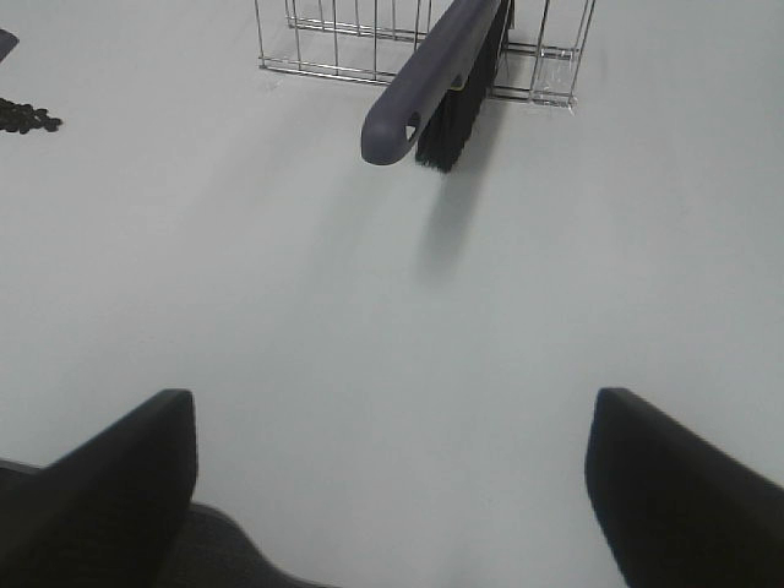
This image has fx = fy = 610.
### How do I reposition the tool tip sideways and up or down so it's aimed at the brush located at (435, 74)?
right: 3.0 centimeters, up: 5.3 centimeters

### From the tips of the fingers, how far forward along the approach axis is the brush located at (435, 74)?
27.0 centimeters

